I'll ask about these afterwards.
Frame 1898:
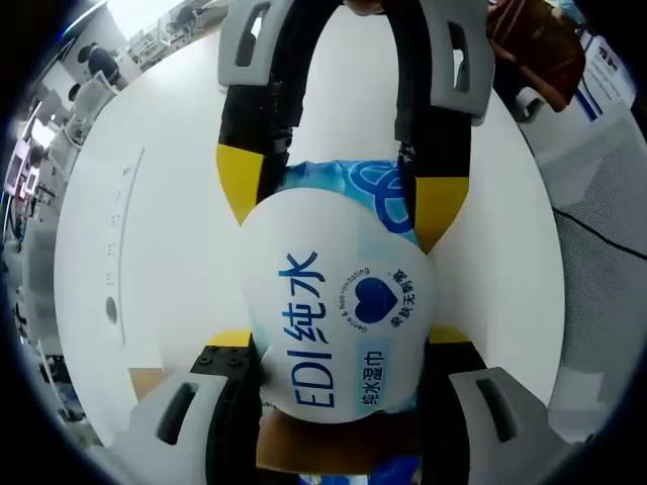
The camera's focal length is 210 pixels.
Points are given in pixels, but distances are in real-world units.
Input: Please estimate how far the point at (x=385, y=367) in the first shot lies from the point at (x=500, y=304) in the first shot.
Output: 0.155 metres.
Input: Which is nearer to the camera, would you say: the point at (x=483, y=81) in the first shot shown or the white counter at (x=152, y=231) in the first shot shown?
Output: The point at (x=483, y=81) in the first shot shown.
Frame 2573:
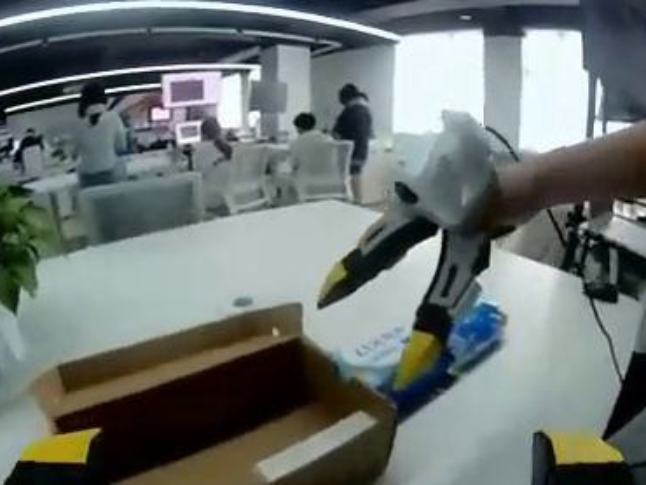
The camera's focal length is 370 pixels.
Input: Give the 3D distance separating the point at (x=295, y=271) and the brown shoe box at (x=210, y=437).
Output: 0.485 metres.
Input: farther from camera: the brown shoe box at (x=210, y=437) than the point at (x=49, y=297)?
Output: Nope.
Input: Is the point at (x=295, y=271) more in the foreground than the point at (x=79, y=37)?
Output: Yep.
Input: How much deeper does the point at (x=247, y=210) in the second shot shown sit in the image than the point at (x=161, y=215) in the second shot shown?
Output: 1.685 metres.
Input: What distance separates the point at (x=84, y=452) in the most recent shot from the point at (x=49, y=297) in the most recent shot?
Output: 0.803 metres.
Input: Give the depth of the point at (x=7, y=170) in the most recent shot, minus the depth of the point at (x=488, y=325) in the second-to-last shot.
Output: 3.525 metres.
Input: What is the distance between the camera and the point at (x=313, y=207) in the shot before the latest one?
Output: 0.075 metres.
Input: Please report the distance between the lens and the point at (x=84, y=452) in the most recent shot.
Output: 0.072 metres.
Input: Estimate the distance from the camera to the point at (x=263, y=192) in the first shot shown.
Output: 0.077 metres.
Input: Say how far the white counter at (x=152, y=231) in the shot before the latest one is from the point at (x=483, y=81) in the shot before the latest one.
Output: 0.292 metres.
